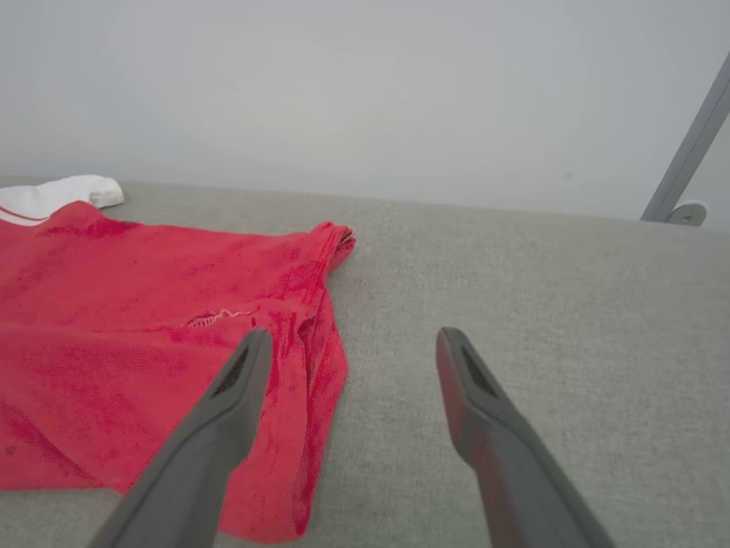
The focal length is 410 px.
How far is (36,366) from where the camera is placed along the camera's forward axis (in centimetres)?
22.4

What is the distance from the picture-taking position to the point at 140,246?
0.303 meters

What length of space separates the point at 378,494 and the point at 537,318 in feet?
0.473

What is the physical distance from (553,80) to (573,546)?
1.501ft

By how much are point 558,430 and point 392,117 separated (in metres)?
0.373

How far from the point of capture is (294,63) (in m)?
0.441

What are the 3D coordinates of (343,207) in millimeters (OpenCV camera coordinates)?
(-18, -57, 354)

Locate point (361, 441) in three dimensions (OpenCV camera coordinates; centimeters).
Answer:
(-0.1, 8.3, 20.2)

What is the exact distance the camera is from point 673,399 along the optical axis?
221 millimetres

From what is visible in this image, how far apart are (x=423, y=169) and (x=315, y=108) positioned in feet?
0.493

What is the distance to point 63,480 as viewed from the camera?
0.186 m

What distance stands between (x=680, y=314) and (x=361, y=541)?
0.240 m

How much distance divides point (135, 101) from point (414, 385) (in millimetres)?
506

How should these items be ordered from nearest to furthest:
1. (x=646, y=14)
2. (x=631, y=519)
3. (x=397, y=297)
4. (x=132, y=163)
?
1. (x=631, y=519)
2. (x=397, y=297)
3. (x=646, y=14)
4. (x=132, y=163)

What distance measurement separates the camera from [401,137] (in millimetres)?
483

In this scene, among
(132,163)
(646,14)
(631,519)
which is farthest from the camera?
(132,163)

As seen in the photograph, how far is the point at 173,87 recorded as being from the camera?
479 millimetres

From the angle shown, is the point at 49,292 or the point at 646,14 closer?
the point at 49,292

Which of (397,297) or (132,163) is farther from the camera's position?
(132,163)

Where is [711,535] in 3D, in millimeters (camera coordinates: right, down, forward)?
(150, 113, 176)

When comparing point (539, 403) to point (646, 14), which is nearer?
point (539, 403)

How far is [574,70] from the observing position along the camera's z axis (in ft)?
1.334

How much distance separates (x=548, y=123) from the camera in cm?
44.8
